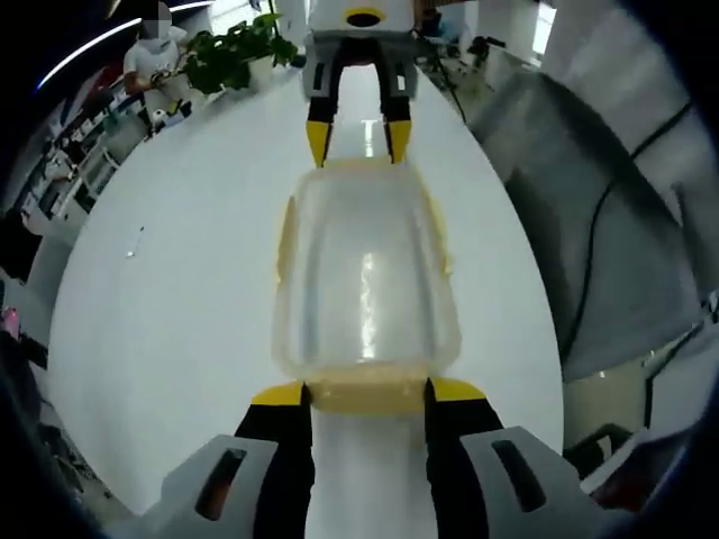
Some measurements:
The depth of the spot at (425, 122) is 14.3 inches.
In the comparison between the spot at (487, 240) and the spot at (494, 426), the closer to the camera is the spot at (494, 426).
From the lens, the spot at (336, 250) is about 8.1 inches away.
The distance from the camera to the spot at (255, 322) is 8.1 inches.
